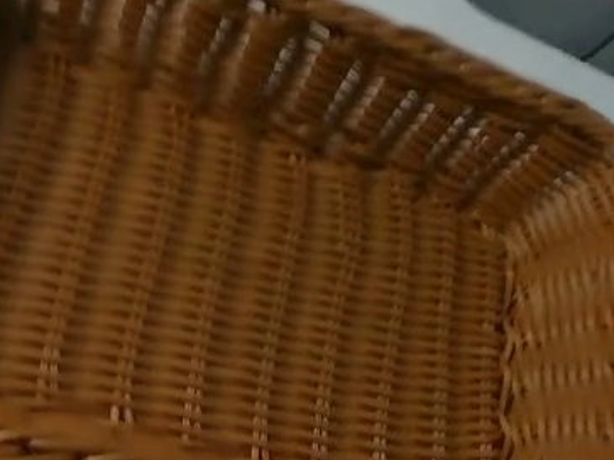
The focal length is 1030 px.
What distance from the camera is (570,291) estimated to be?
0.418 metres

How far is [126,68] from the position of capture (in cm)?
40.3

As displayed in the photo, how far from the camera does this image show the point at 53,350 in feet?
1.134

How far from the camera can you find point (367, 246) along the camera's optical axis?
1.374 ft

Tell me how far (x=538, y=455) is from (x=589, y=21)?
0.984 feet

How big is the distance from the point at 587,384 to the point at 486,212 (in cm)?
9.4

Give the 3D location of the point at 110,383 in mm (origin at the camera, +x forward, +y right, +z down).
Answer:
(349, -65, 51)

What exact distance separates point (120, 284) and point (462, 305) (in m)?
0.144

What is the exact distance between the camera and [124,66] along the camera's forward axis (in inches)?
15.84

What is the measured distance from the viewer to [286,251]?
0.402 m

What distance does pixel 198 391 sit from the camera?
36.0 centimetres

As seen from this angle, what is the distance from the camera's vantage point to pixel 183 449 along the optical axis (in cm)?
34.4

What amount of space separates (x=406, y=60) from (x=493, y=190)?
3.16 inches

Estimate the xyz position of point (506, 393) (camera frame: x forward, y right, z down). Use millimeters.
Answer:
(412, 81, 66)

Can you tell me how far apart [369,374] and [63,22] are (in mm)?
172

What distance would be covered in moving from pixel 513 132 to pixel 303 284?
107mm

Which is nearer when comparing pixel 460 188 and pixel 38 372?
pixel 38 372

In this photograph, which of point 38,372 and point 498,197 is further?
point 498,197

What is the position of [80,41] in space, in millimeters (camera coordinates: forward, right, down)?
(396, -83, -69)

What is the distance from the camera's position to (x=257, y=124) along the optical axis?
0.419 metres

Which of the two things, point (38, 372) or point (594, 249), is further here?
point (594, 249)
